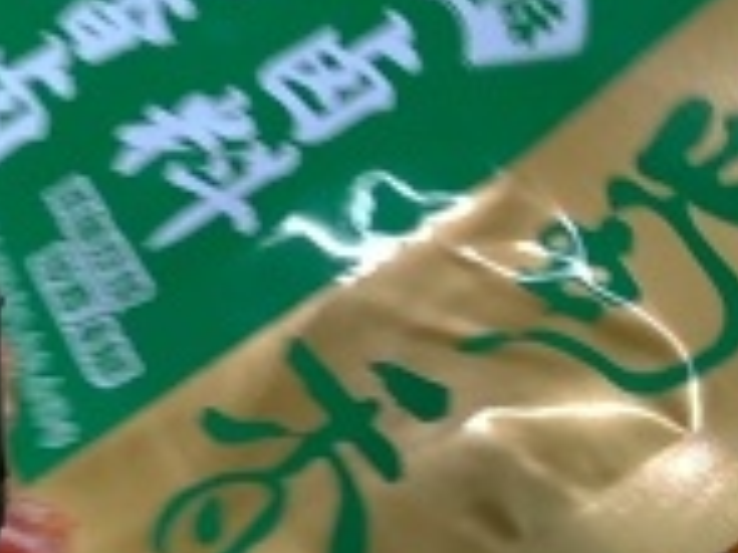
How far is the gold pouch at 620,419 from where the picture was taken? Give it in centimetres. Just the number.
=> 13.9
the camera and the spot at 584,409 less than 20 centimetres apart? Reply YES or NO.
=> YES
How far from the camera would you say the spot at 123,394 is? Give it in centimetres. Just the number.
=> 15.2
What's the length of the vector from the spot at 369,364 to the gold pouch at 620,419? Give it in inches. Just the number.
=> 1.3
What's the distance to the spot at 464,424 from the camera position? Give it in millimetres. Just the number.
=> 142
